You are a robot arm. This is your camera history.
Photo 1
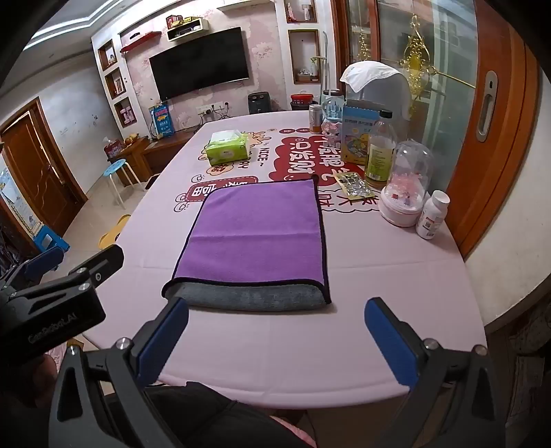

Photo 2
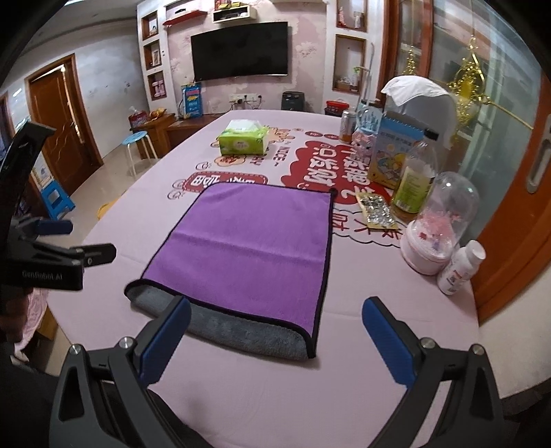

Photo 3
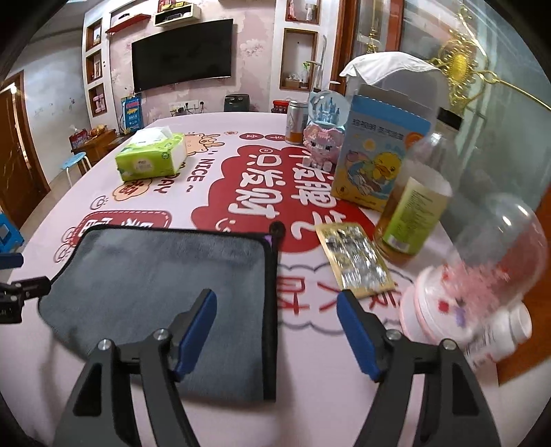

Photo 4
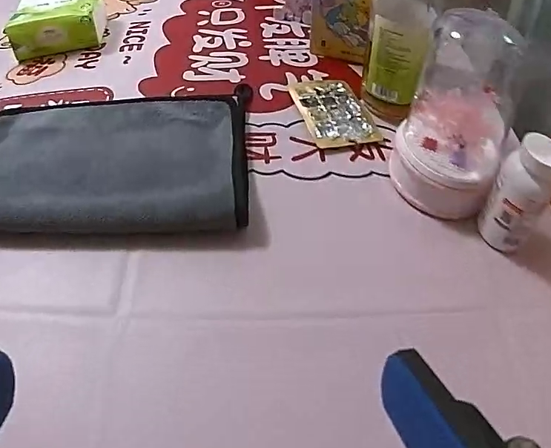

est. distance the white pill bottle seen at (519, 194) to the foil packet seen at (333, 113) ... 22.2 cm
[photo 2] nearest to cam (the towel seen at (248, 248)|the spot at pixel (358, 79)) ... the towel seen at (248, 248)
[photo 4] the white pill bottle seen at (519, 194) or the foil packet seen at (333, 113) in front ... the white pill bottle
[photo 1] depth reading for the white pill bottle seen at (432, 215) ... 33.2 cm
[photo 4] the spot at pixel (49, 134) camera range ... 44.1 cm
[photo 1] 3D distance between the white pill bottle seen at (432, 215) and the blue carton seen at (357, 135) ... 31.3 cm
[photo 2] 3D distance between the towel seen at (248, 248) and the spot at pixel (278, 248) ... 4.9 cm
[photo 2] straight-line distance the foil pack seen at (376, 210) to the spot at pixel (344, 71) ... 199.2 cm
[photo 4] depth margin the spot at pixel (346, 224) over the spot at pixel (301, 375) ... 8.6 cm
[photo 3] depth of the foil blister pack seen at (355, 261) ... 24.4 cm
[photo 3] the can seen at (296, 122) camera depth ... 46.4 cm
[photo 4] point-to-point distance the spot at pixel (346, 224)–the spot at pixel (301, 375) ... 14.1 cm
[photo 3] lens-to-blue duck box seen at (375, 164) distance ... 28.0 cm
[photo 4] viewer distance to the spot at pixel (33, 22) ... 52.3 cm
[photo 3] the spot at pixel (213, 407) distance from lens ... 12.9 cm
